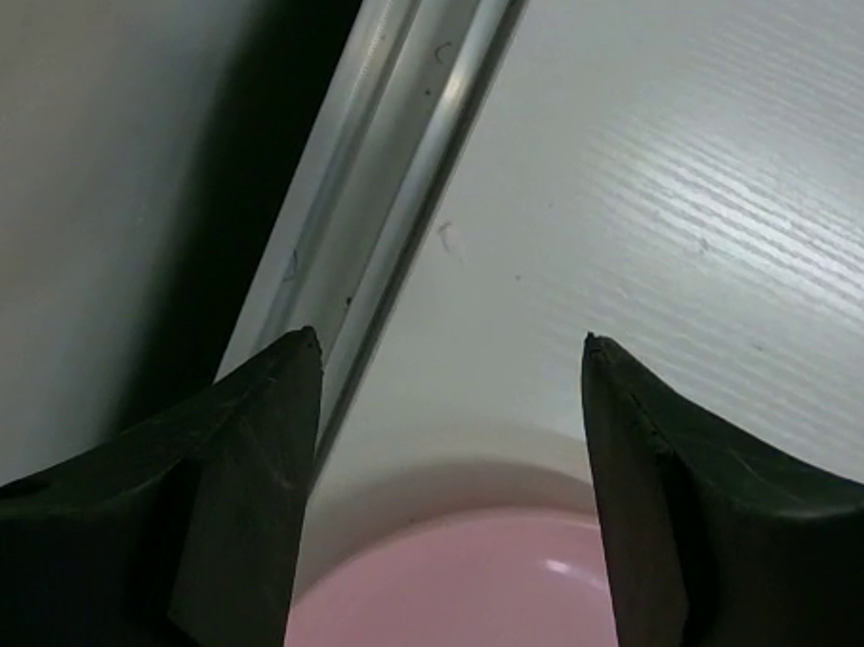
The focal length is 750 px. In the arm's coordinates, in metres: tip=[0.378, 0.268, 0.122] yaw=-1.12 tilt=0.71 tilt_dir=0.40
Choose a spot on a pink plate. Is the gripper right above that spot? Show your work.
Pink plate: at (472, 615)
Spot straight below the gripper: (455, 262)
Gap right in the image ≈ 0.005 m
Gap up in the image ≈ -0.139 m
Image right, in the arm's axes = (cos(yaw), sin(yaw)) = (cos(-1.12), sin(-1.12)) = (0.436, -0.900)
Image up, in the arm's axes = (-sin(yaw), cos(yaw)) = (0.900, 0.436)
Move = gap right · image right + gap up · image up = 0.005 · (0.436, -0.900) + (-0.139) · (0.900, 0.436) = (-0.123, -0.065) m
Target = tip + move = (0.378, 0.268) + (-0.123, -0.065) = (0.255, 0.203) m
Length of the move = √((-0.123)² + (-0.065)²) = 0.139 m
Lined up (within 0.02 m)? 0.139 ≥ 0.02, so no
